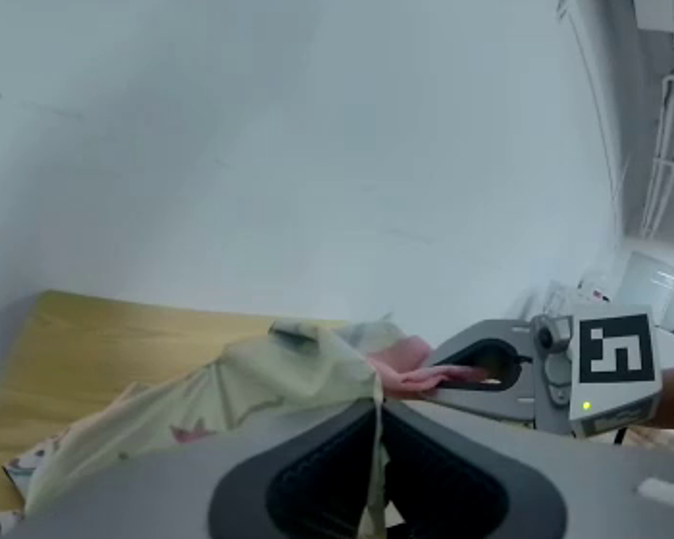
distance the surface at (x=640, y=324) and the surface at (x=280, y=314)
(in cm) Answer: 55.2 centimetres
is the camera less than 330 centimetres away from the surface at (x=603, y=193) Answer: yep
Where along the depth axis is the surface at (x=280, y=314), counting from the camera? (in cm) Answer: 58.2 centimetres
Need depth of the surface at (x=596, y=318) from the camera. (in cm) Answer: 16.3 centimetres
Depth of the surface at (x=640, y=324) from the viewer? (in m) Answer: 0.135 metres
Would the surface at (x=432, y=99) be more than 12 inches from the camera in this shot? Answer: yep
